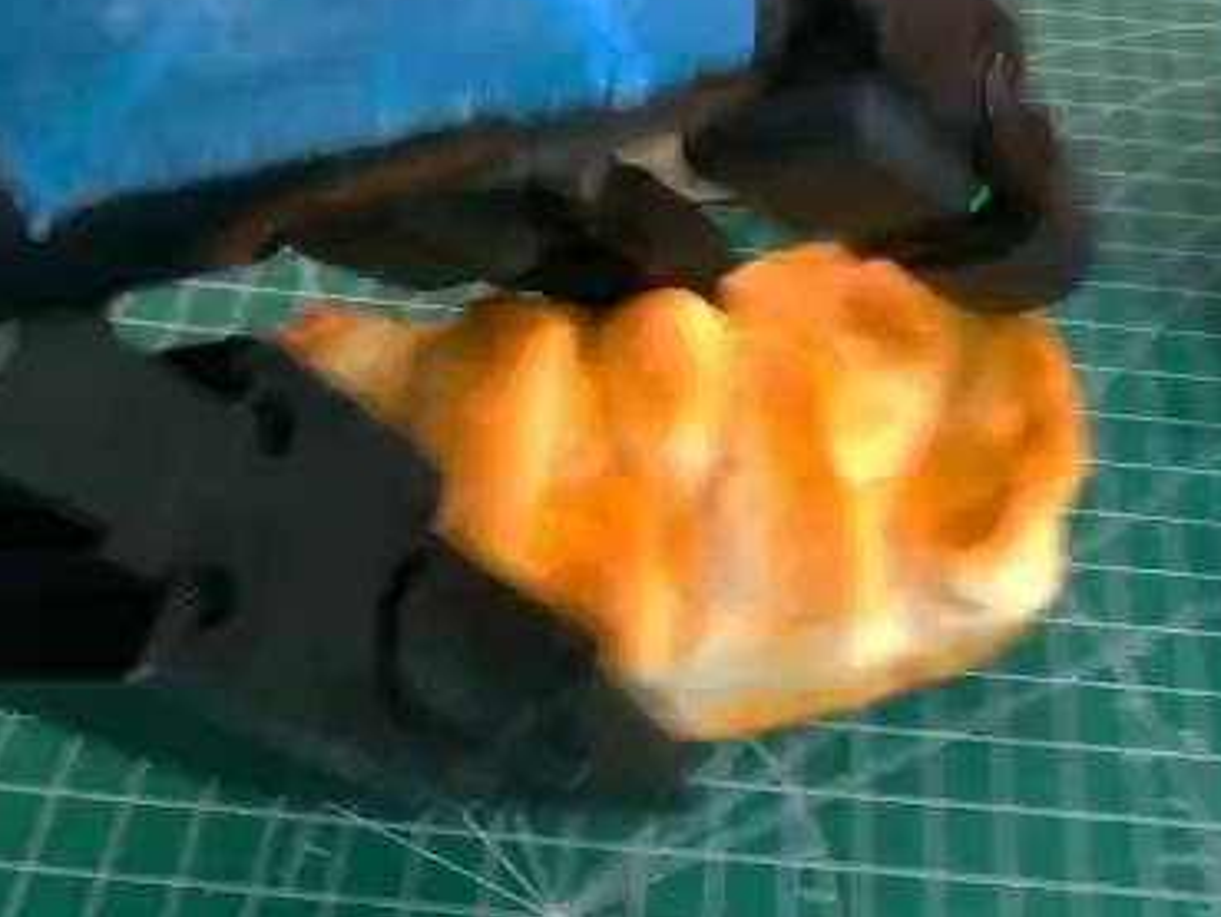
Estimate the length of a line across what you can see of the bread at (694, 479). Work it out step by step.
Actual span ≈ 5.9 cm
Opposite edges: (671, 294), (727, 734)
Span in pixels = √((727 - 671)² + (734 - 294)²) = 444 px
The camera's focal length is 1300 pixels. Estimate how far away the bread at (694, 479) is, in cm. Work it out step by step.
Depth = focal length × actual span / span in pixels = 1300 × 5.9 / 444 = 17.3 cm
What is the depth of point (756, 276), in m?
0.183
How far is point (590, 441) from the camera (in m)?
0.165
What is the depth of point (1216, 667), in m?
0.191
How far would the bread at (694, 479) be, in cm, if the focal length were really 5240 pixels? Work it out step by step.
Depth = focal length × actual span / span in pixels = 5240 × 5.9 / 444 = 69.6 cm
